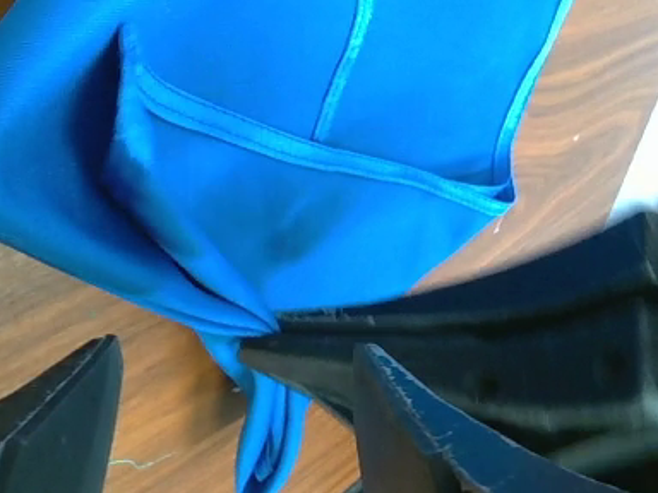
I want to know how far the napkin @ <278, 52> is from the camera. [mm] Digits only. 205
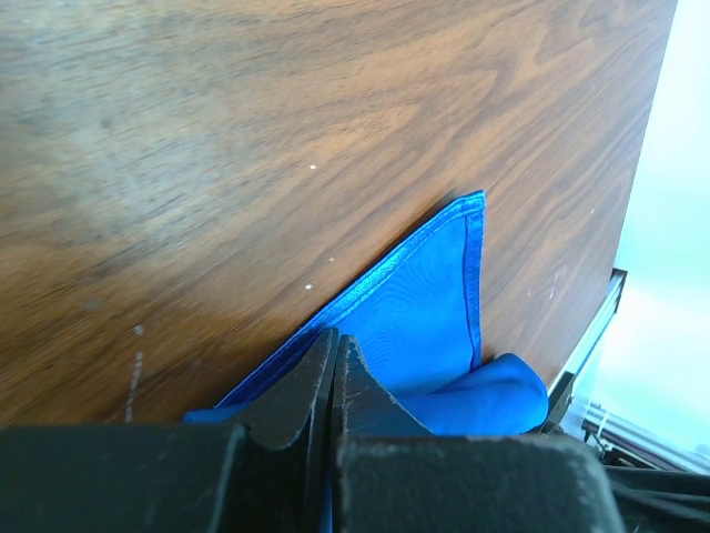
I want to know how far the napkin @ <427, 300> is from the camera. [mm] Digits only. 198
